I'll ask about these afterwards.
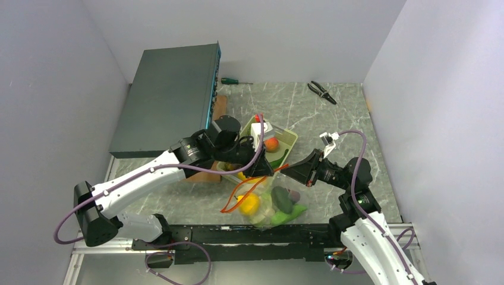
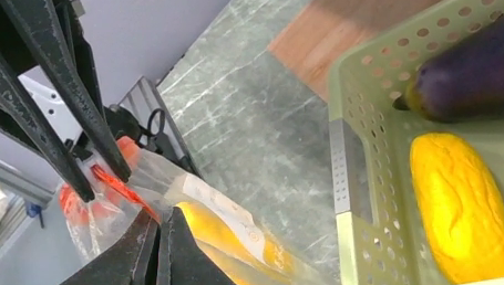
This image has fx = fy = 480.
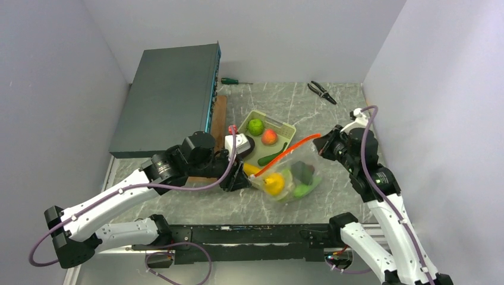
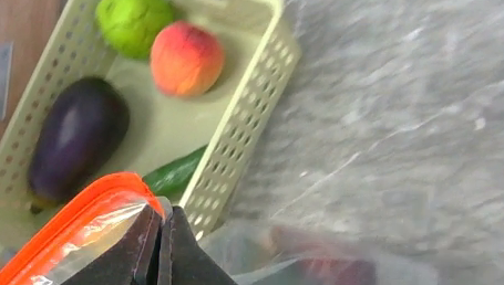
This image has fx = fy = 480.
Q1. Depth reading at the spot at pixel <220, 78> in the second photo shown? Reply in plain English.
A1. 68.3 cm from the camera.

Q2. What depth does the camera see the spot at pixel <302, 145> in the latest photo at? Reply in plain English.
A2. It's roughly 40.6 cm from the lens.

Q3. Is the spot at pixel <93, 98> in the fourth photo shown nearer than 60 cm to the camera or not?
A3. Yes.

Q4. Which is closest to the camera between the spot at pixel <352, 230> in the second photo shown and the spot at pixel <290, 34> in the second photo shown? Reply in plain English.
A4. The spot at pixel <352, 230> in the second photo shown is nearer.

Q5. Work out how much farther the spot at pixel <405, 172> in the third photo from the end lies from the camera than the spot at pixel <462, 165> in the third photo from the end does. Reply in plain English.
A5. 6.7 cm behind.

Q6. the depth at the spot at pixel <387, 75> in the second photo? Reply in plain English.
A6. Looks like 40.7 cm.

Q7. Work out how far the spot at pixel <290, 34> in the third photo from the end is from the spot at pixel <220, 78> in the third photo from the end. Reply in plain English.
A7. 12.8 cm

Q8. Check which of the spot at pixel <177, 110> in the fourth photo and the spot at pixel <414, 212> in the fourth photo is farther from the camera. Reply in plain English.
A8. The spot at pixel <177, 110> in the fourth photo, by depth.

